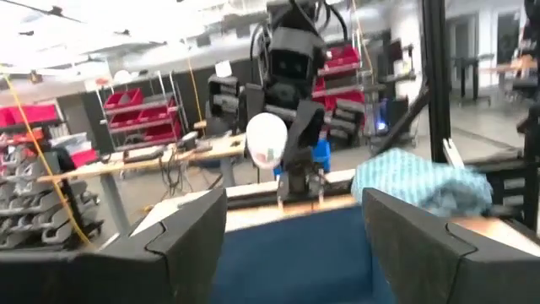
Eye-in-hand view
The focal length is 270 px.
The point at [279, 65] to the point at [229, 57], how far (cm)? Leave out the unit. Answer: 486.5
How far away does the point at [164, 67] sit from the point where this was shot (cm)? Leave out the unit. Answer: 485.2
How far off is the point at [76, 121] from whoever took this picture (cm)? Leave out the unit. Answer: 479.0
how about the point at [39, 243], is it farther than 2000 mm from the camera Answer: yes
